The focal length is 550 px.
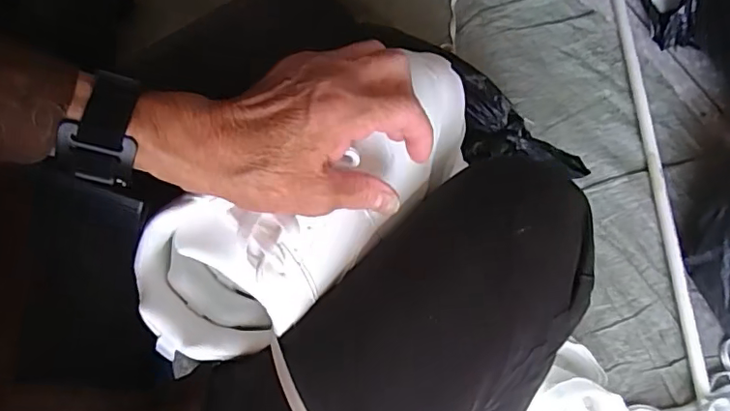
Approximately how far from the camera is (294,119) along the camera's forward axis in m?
0.27

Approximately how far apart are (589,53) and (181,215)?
30.71 inches

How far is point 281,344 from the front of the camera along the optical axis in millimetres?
308

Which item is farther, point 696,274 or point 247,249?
point 696,274

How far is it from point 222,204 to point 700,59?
0.84 meters

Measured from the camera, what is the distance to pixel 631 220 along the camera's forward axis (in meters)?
0.77

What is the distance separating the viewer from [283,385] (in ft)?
0.95

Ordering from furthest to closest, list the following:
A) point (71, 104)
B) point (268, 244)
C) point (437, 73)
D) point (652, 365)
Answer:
point (652, 365) → point (437, 73) → point (268, 244) → point (71, 104)

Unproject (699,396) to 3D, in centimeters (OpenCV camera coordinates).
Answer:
(41.7, 23.9, 68.2)

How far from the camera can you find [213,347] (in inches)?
12.32

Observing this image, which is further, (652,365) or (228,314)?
(652,365)

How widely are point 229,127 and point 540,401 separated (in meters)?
0.38

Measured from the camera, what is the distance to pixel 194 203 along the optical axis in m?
0.31

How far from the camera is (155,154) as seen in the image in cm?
27.1

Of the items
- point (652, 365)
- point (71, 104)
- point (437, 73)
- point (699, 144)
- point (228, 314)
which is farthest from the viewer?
point (699, 144)

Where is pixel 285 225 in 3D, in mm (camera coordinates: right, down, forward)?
(-45, 12, 311)

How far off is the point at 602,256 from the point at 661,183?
0.14m

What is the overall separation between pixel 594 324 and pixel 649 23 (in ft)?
1.62

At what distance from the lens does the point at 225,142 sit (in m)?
0.28

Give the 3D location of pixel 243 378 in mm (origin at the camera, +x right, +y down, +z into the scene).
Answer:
(-70, 99, 313)

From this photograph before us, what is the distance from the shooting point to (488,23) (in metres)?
0.95

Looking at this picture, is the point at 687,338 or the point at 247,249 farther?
the point at 687,338

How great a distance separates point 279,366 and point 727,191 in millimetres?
670
